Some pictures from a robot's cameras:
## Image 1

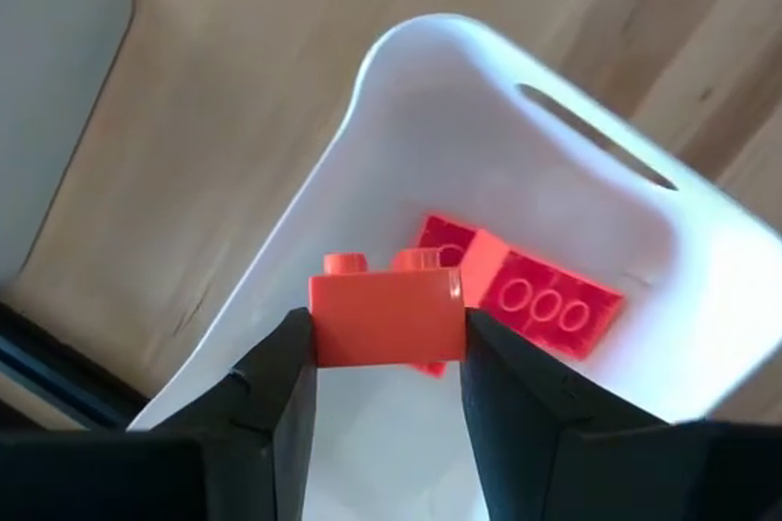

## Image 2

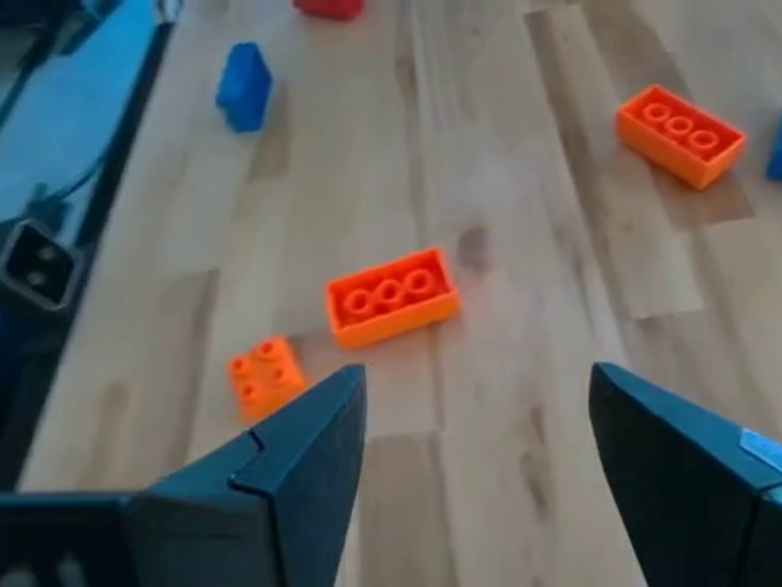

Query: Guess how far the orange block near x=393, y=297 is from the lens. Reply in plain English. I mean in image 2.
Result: Looking through the camera, the orange block near x=393, y=297 is about 10.6 inches away.
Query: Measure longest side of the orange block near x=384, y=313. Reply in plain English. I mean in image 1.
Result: The span of the orange block near x=384, y=313 along its longest direction is 1.2 inches.
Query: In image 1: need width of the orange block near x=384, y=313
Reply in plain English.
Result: The width across the orange block near x=384, y=313 works out to 0.7 inches.
